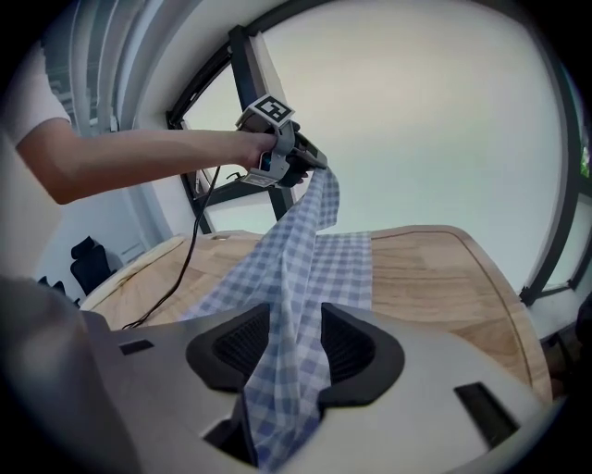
1. What's the range from the camera to the surface at (193, 151)? Give it in cm. Leave out the unit.
14.5
2. From where this photo was taken, how far away is the surface at (308, 321)? Give it in cm. Leave out the unit.
13.2
3. Please estimate how far the surface at (193, 151) lies from the surface at (215, 304). Give it in cm. Leave out the unit.
21.9
4. How far is the surface at (409, 210) from where the picture was taken? Give it in cm. Leave out the unit.
49.3
5. Am I right that the surface at (206, 213) is closer to the camera than the surface at (376, 276), or not?
nope
